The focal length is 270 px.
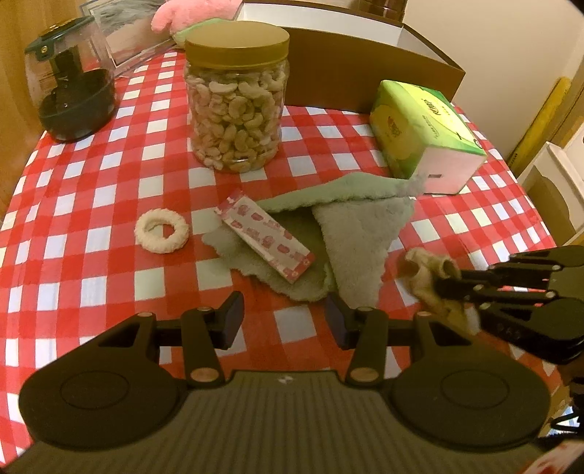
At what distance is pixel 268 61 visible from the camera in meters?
0.19

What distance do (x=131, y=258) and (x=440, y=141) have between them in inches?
12.31

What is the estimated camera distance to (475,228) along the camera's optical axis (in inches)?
11.04

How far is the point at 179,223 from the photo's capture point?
223 mm

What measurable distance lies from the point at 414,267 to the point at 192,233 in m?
0.21

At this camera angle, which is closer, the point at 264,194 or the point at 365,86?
the point at 264,194

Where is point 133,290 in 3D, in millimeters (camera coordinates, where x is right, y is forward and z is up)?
(-126, 199, -49)

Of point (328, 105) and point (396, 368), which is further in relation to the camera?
point (328, 105)

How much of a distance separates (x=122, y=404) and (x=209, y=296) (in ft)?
0.54

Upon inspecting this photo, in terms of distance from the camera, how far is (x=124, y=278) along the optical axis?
204mm

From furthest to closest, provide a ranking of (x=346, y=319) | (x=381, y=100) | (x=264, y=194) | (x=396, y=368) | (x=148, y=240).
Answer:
1. (x=381, y=100)
2. (x=264, y=194)
3. (x=148, y=240)
4. (x=396, y=368)
5. (x=346, y=319)

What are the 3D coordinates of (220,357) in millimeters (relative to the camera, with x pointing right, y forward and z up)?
(-47, 179, -91)

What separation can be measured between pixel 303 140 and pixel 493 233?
277 millimetres

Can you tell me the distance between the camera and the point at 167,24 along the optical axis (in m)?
0.39

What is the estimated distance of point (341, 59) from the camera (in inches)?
11.61

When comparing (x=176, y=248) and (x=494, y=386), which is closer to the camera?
(x=494, y=386)

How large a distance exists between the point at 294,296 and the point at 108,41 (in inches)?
20.68

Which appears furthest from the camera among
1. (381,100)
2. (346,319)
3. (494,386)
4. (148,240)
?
(381,100)

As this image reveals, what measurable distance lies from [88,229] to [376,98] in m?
0.38

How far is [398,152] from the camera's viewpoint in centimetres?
28.5

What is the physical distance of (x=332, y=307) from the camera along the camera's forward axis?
0.12 metres

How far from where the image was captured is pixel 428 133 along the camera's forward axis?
233 mm

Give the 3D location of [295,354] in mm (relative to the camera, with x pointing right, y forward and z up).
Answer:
(8, 187, -91)
